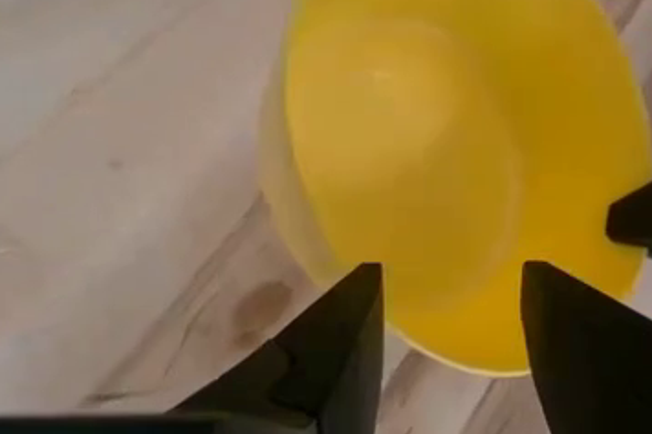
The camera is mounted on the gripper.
fingertips to the yellow bowl @ [456, 132] along approach axis:
3.4 inches
